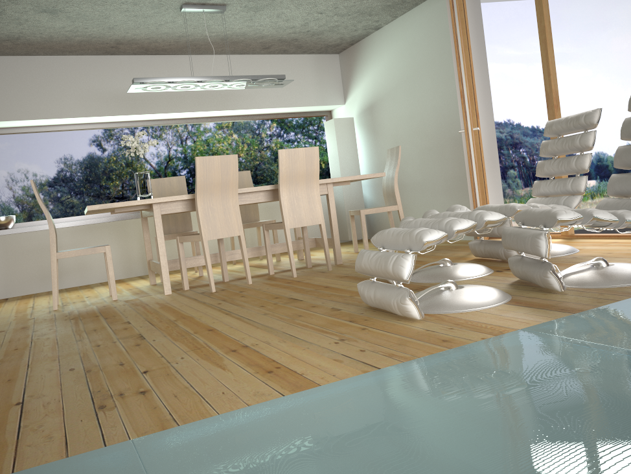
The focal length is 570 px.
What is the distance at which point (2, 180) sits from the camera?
20.3 feet

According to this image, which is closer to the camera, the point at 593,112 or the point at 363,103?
the point at 593,112

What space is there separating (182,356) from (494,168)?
4251 mm

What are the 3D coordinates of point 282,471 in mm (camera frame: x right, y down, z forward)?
(-72, 515, 1277)

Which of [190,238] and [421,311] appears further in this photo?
[190,238]

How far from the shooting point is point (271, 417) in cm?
161

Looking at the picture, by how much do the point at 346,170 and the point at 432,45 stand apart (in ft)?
6.15

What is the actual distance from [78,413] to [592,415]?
1504 mm

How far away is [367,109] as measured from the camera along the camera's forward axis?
7.05 metres

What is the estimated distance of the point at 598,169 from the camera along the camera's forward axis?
4.47m

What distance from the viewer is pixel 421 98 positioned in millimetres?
6061

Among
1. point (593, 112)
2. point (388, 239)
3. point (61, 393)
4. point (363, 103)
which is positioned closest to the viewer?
point (61, 393)

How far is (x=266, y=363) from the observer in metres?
2.17

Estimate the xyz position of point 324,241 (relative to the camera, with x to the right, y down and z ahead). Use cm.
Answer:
(7, 4, 470)

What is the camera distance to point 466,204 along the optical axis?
568cm

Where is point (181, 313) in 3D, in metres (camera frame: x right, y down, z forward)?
(-0.82, 0.47, 3.54)

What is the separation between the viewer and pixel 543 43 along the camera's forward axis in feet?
15.5

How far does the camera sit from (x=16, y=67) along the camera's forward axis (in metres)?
5.85

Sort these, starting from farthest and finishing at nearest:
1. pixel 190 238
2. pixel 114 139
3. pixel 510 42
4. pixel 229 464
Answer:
pixel 510 42, pixel 114 139, pixel 190 238, pixel 229 464

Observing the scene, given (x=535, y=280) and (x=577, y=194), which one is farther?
(x=577, y=194)

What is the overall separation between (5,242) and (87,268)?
0.83 m

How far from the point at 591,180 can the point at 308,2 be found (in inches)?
118

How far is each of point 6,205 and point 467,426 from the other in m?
6.13
